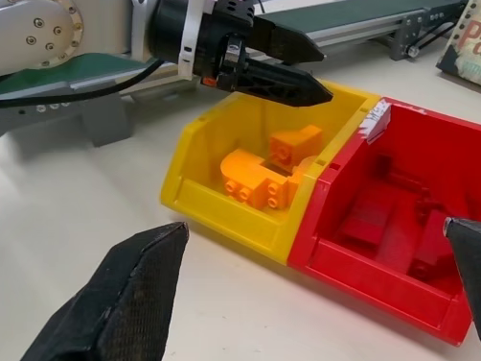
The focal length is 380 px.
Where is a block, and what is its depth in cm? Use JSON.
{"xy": [297, 144], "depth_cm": 34.8}
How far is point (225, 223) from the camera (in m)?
0.280
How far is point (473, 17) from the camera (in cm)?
50.9
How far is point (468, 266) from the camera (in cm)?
9.3
